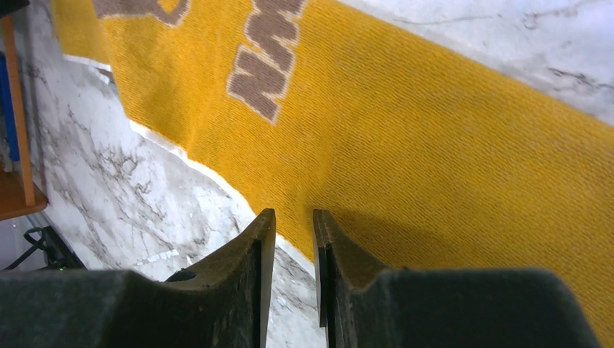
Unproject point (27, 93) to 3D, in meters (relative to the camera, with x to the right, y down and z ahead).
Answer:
(-0.382, -0.111, 0.420)

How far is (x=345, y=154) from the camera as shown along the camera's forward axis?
0.146 metres

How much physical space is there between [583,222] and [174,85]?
216 mm

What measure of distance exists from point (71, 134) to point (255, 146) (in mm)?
305

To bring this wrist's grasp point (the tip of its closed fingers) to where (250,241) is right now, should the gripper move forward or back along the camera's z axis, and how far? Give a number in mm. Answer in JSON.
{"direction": "back", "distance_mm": 48}

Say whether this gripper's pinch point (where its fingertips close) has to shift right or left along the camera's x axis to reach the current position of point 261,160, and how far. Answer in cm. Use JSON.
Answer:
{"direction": "left", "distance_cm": 2.1}

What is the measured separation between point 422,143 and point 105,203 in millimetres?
348

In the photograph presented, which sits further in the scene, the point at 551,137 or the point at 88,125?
the point at 88,125

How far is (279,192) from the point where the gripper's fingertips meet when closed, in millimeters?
27

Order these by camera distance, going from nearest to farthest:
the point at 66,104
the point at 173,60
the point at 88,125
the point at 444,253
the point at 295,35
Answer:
the point at 444,253 < the point at 295,35 < the point at 173,60 < the point at 88,125 < the point at 66,104

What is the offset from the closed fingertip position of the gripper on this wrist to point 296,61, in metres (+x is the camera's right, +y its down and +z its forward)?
(0.001, -0.074, 0.002)

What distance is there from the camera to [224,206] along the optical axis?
21.7 cm

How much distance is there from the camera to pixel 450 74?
4.47 inches

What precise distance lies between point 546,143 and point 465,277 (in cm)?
9.3

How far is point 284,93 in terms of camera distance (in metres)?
0.159

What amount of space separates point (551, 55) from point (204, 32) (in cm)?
16.8

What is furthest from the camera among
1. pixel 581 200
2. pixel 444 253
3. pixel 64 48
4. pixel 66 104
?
pixel 66 104

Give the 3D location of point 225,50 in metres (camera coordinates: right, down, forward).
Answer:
(-0.047, -0.070, 0.174)

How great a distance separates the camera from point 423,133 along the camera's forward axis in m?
0.124

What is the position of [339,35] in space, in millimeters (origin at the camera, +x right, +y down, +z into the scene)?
(13, -61, 135)

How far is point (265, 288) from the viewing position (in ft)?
0.369

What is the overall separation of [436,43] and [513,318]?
4.48 inches

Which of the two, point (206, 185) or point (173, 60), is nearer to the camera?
point (173, 60)

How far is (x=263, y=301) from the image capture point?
0.106 metres

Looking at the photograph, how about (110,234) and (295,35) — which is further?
(110,234)

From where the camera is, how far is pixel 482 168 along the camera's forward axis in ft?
0.375

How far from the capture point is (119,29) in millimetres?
199
